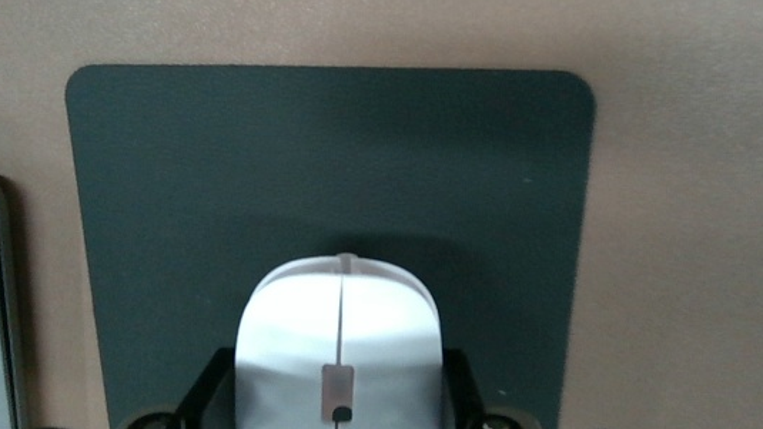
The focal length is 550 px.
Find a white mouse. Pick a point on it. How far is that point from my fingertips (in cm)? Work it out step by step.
Where the fingertips would meet: pixel (339, 396), depth ≈ 16.4 cm
White mouse: pixel (338, 341), depth ≈ 13.3 cm
Ahead = object depth - fingertip depth = 13.3 - 16.4 = -3.1 cm
Right of the fingertips ≈ 0.2 cm
Down from the fingertips ≈ -2.5 cm
Total distance = √(ahead² + right² + down²) = √((-3.1)² + 0.2² + (-2.5)²) = 4.0 cm
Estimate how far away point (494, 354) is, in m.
0.179
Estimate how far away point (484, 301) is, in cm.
17.4
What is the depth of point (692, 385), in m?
0.177
